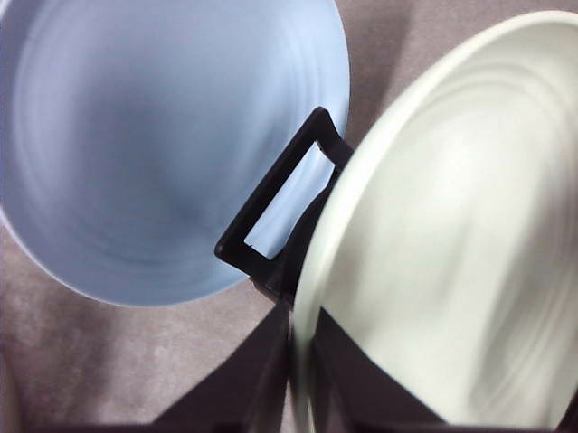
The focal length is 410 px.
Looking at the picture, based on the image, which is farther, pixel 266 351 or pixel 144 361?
pixel 144 361

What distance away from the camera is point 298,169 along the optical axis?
27.9 centimetres

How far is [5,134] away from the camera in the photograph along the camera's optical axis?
0.162 m

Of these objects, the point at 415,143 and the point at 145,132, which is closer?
the point at 415,143

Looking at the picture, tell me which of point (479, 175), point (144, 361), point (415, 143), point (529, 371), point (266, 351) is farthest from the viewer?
point (144, 361)

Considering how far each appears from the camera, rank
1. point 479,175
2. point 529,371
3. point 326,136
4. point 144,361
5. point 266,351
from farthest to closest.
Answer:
point 144,361 > point 326,136 > point 529,371 > point 479,175 > point 266,351

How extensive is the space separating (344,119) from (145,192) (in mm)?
131

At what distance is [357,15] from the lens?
34.6 centimetres

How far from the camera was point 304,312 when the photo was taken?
0.324 ft

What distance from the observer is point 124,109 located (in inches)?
7.88

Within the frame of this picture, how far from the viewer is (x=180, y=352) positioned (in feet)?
0.965

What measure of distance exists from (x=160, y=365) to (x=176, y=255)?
0.100 meters

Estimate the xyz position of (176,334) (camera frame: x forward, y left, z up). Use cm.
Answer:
(30.0, 8.1, -8.5)

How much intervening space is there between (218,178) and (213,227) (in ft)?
0.106

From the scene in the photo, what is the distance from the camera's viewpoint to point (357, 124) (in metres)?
0.312

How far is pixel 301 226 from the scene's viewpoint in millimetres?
272

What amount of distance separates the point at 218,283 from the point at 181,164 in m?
0.079

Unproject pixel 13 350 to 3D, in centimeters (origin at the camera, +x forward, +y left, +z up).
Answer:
(33.6, 22.3, -10.9)

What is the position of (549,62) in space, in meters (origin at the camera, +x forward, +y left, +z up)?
(0.140, -0.090, 0.053)

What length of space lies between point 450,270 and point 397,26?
242 millimetres

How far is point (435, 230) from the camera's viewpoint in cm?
15.6

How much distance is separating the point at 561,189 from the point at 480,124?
69 millimetres

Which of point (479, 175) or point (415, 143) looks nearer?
point (415, 143)
